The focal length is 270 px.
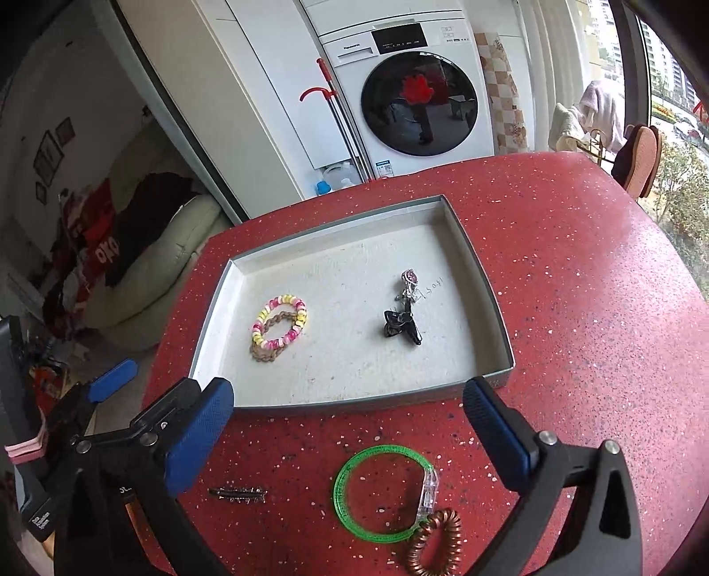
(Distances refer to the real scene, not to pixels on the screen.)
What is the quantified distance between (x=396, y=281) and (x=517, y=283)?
121mm

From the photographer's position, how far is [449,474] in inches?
5.98

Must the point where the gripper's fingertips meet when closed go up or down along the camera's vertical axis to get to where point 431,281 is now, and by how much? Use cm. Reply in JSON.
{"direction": "up", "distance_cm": 5.7}

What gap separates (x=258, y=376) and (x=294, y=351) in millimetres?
47

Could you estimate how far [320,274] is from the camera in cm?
31.3

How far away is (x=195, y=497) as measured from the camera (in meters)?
0.193

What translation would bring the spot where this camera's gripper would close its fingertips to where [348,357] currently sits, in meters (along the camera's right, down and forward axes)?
(0.001, 0.011, 0.106)

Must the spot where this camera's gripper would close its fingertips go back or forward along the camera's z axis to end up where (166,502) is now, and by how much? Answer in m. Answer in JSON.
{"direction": "back", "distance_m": 0.088}

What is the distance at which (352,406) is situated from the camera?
0.184 m

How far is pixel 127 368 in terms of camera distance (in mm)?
181

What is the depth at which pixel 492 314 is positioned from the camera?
186 millimetres

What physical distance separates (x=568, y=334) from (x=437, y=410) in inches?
5.14

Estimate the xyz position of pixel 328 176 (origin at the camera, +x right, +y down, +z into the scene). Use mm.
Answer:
(-89, -612, 1222)

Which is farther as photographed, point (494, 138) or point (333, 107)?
point (494, 138)

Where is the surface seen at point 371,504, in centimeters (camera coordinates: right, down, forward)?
(1.8, 14.5, 15.7)

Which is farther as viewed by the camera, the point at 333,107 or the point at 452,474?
the point at 333,107

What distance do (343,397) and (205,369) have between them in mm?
162

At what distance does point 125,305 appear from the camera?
92.2 centimetres

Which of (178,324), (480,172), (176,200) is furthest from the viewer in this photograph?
(176,200)

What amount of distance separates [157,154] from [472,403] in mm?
1631

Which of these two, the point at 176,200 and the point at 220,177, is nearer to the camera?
the point at 220,177

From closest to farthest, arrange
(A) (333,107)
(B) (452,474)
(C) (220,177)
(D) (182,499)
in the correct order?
1. (B) (452,474)
2. (D) (182,499)
3. (A) (333,107)
4. (C) (220,177)

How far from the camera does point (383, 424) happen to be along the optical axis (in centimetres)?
19.2

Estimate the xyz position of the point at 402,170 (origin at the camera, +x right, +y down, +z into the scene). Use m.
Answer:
(0.258, -0.615, 1.144)

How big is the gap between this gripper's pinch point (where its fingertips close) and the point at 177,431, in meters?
0.083

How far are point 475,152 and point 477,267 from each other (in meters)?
1.153

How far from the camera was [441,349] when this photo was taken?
0.208 m
